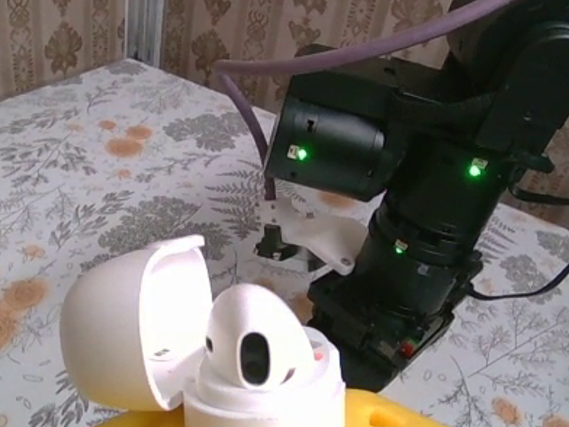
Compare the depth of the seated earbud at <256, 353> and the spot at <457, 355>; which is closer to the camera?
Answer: The seated earbud at <256, 353>.
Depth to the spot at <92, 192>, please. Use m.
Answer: 0.534 m.
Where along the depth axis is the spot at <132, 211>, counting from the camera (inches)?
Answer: 20.6 in.
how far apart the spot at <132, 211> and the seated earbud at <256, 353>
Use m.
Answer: 0.475 m.
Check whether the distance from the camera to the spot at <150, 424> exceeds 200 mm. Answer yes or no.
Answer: No.
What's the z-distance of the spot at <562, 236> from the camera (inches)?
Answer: 25.0 in.
